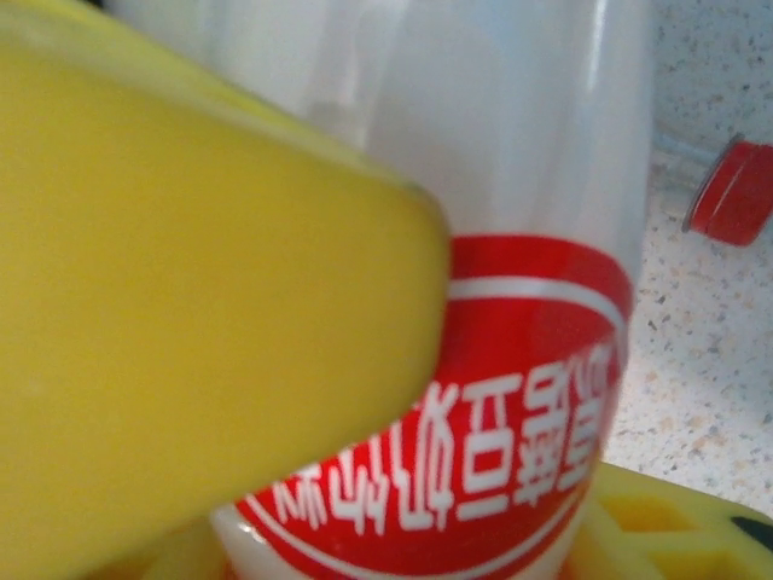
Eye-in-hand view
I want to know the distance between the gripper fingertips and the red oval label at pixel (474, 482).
About 4.7 cm.

